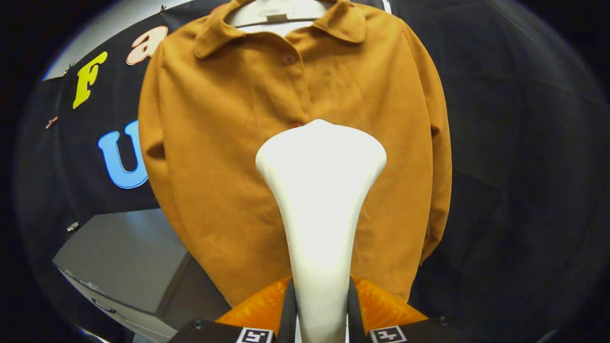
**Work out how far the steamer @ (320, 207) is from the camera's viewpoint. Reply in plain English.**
12.5 cm or so.

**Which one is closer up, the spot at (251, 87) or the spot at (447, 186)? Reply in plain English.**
The spot at (251, 87), by the look of it.

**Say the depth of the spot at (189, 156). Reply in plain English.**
Depth: 24.0 cm.

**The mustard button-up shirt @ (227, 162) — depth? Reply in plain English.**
Maybe 24.6 cm.

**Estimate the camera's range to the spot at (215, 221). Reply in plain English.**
Close to 25.6 cm.

